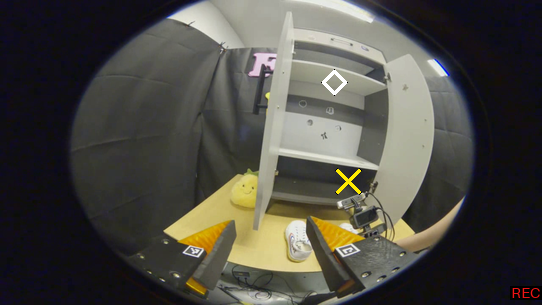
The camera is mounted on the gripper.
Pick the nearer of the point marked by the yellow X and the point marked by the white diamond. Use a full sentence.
Checking the point marked by the yellow X against the point marked by the white diamond, the one with less depth is the point marked by the white diamond.

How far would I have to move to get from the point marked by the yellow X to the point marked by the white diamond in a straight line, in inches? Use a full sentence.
The point marked by the yellow X and the point marked by the white diamond sit about 26.3in from each other.

